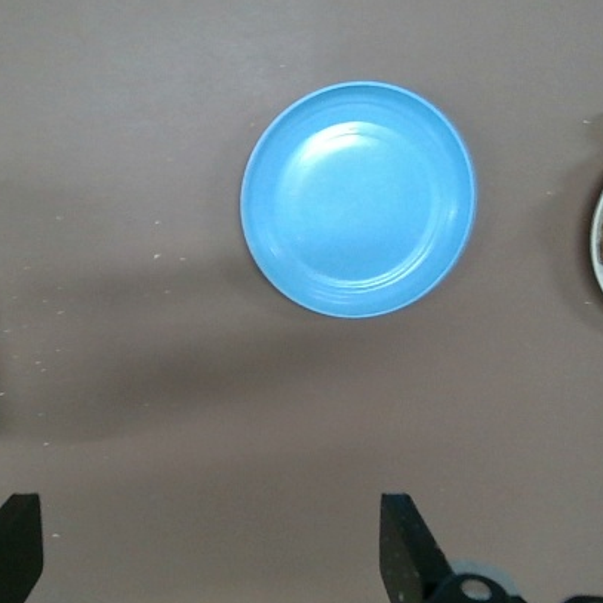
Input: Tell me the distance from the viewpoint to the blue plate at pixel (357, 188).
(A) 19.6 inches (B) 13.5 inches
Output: (A) 19.6 inches
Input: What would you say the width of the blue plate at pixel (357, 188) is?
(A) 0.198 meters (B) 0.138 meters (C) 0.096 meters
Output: (A) 0.198 meters
